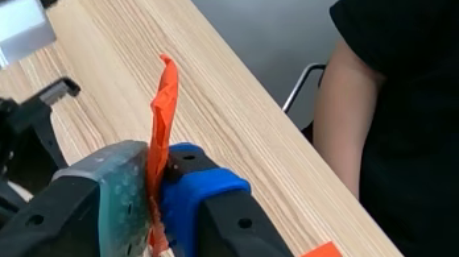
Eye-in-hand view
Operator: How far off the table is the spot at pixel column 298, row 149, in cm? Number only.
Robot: 0.0
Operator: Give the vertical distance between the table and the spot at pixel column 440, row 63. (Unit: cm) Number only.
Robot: 8.3
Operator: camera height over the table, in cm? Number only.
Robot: 41.4
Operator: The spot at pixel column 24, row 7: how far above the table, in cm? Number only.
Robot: 26.3
